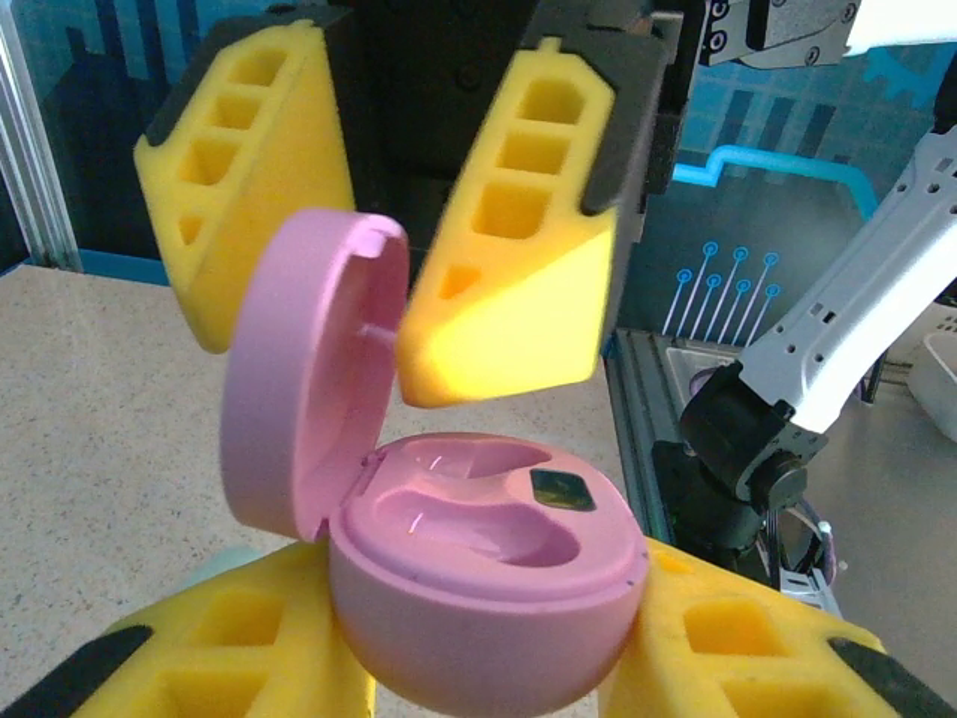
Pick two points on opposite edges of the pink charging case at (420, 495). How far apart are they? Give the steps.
Real span ≈ 5.5 cm
Opposite edges: (250, 289), (583, 693)
Span in the image = √((583 - 250)² + (693 - 289)²) = 524 px
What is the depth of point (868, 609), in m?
0.464
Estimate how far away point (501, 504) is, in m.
0.073
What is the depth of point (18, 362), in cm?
54.6
